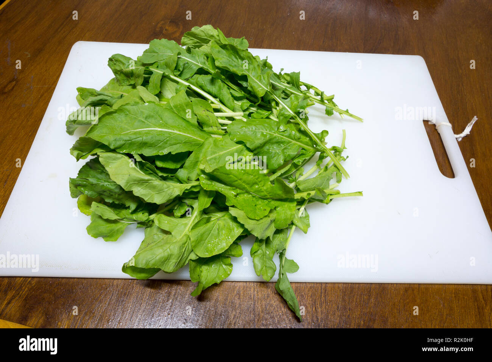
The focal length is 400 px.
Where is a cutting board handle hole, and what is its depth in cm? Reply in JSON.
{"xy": [439, 150], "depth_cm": 37.7}
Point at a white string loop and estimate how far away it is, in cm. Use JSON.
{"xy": [464, 131], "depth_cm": 38.3}
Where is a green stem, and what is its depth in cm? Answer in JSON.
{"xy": [198, 91], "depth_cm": 32.9}
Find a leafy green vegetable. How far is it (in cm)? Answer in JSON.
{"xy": [203, 158], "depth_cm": 28.1}
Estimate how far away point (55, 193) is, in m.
0.333
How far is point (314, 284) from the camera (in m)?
0.316
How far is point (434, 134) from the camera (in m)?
0.385
